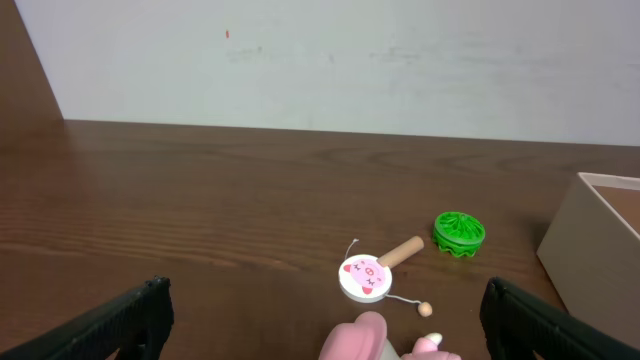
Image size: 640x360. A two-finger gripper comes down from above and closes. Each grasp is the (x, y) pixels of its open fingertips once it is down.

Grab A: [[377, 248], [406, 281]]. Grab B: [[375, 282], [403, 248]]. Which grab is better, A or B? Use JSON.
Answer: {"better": "A", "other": "too_narrow"}

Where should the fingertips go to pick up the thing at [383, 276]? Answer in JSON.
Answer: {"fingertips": [[370, 247], [411, 284]]}

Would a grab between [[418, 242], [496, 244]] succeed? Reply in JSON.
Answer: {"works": true}

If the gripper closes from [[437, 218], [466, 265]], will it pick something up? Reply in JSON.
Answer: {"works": true}

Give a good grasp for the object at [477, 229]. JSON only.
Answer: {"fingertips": [[423, 228], [490, 251]]}

